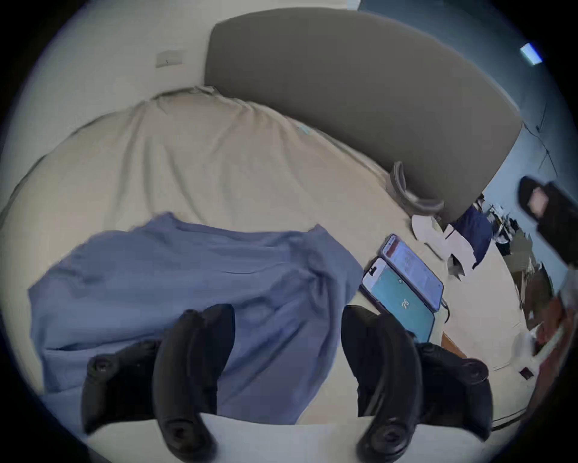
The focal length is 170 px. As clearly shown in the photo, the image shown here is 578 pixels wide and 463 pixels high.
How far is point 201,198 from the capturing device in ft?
0.775

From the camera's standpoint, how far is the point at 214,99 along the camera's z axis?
2.012 ft

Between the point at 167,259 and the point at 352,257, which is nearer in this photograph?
the point at 167,259

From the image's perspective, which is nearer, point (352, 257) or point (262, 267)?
point (262, 267)

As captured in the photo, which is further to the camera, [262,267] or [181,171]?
[181,171]

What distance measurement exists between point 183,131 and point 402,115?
611mm

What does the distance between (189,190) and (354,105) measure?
51.7 cm

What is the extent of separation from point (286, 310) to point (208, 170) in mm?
268

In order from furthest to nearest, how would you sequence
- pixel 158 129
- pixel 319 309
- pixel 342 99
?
pixel 342 99 → pixel 158 129 → pixel 319 309

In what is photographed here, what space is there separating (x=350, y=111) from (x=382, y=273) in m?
0.488

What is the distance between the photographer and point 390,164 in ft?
1.467

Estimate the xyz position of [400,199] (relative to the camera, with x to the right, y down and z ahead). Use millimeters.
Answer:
(288, -85, 380)

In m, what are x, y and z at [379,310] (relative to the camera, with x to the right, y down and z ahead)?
(0.127, 0.110, 0.203)

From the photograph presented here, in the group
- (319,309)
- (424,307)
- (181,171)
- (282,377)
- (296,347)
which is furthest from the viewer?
(181,171)

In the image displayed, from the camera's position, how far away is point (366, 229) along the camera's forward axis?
0.295 meters

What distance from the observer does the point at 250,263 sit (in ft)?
0.642

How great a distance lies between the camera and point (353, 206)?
32.5cm

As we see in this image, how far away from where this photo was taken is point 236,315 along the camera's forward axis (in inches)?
6.12

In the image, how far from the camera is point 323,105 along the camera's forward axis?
1.548 ft

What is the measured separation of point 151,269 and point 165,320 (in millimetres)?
63

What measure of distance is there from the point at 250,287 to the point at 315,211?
0.548 ft

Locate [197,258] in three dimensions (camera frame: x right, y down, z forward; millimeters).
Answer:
(-107, 31, 179)

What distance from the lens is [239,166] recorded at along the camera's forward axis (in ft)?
1.007
